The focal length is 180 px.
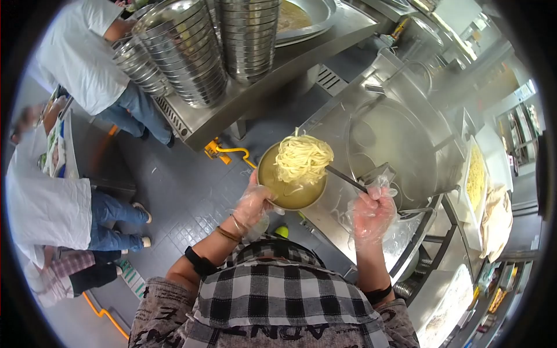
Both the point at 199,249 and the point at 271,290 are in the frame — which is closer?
the point at 271,290

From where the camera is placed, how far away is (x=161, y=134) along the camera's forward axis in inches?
44.12

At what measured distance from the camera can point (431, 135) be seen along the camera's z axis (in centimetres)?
59.9

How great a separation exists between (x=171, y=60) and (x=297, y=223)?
1.284 m

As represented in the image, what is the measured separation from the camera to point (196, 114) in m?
0.535

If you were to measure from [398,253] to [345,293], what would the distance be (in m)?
0.568

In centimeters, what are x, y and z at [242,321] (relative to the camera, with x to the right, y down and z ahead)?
(-4.0, 16.1, 14.5)

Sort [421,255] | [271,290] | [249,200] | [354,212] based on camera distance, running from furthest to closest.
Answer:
[421,255] → [249,200] → [354,212] → [271,290]

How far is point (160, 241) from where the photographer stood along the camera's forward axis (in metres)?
1.089

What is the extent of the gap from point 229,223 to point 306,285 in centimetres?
20.0

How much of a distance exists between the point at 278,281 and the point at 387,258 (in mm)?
582

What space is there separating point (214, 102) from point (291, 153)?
0.351 m

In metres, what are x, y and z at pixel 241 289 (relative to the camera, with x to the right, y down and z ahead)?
(-0.046, 0.143, 0.185)

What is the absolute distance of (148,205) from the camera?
1.170m

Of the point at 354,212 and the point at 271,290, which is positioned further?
the point at 354,212

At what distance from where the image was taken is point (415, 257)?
40.80 inches

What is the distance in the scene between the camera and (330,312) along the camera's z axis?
0.170m

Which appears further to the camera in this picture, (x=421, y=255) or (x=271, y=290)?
(x=421, y=255)

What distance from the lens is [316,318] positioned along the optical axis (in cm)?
16.3

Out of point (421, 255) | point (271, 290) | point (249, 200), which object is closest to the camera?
point (271, 290)

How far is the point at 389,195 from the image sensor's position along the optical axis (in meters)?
0.269

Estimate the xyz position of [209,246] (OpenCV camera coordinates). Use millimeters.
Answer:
(-135, 141, 312)

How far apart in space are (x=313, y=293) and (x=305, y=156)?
0.644 feet
